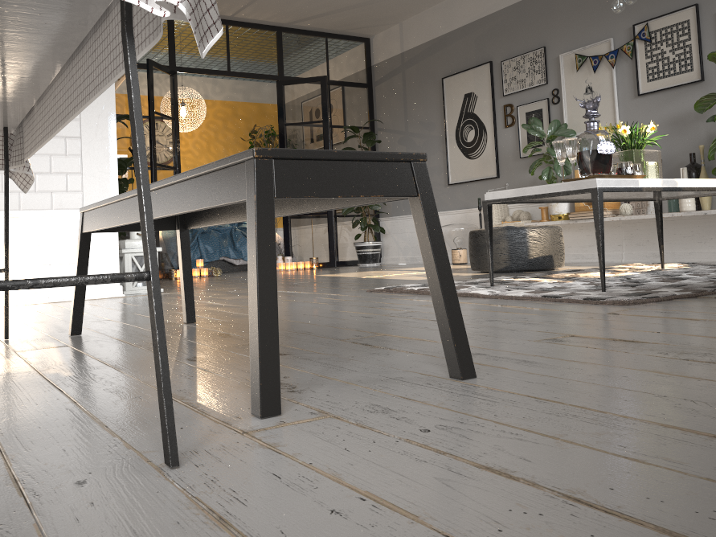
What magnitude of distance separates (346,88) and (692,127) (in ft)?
15.2

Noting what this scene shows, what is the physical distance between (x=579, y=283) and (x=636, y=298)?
0.94 m

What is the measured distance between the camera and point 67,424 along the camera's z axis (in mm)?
1209

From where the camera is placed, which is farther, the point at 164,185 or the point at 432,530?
the point at 164,185

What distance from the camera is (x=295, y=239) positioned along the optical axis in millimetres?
8577

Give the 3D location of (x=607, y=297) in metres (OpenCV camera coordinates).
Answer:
(0.98, 0.11, 2.83)

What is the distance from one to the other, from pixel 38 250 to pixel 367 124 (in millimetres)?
5454

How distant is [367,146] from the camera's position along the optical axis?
30.3 feet

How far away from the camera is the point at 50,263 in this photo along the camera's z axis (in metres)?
4.60

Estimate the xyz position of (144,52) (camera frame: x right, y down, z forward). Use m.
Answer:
(-0.36, -0.36, 1.15)

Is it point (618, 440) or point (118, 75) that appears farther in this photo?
point (118, 75)

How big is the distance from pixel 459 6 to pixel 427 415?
7343 mm

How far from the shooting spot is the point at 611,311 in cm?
249

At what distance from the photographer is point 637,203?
591cm

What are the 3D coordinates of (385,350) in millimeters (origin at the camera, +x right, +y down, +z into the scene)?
(71, 210, 1871)

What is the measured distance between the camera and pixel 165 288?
5.60m

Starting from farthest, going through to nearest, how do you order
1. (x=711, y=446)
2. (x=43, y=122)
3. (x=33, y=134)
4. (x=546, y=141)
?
(x=546, y=141) → (x=33, y=134) → (x=43, y=122) → (x=711, y=446)

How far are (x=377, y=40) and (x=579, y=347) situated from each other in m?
8.02

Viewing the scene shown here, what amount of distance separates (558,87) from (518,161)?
2.81 ft

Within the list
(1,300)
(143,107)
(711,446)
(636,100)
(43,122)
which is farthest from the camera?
(143,107)

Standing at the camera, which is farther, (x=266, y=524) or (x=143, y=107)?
(x=143, y=107)

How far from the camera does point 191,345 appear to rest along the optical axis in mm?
2152

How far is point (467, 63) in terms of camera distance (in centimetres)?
767
